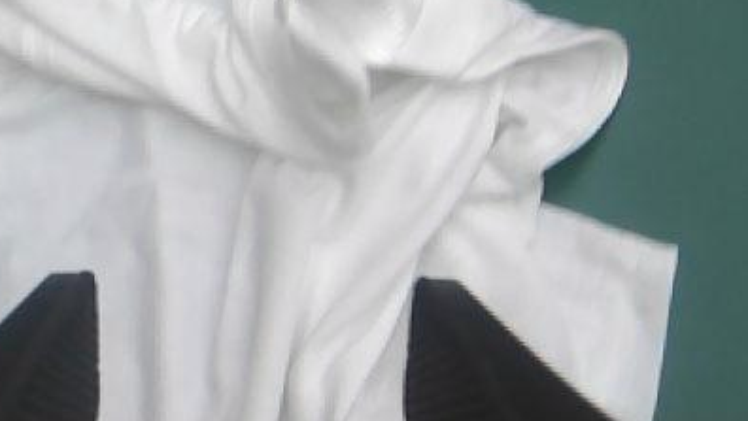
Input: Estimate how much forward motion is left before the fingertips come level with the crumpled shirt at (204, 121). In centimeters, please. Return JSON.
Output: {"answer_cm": 30.1}
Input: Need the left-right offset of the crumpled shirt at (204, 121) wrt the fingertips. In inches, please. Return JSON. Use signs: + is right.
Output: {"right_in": -0.8}
